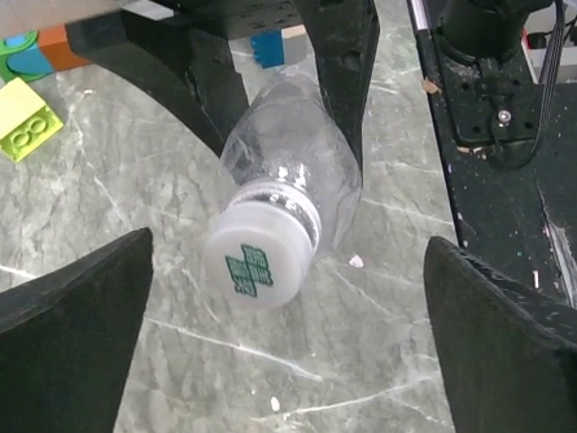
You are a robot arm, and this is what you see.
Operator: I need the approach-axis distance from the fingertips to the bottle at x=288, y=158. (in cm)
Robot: 3.4 cm
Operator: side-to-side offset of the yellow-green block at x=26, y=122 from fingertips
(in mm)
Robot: left by 212 mm
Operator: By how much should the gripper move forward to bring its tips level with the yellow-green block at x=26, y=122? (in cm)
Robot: 19.9 cm
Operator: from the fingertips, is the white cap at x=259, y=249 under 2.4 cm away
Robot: yes
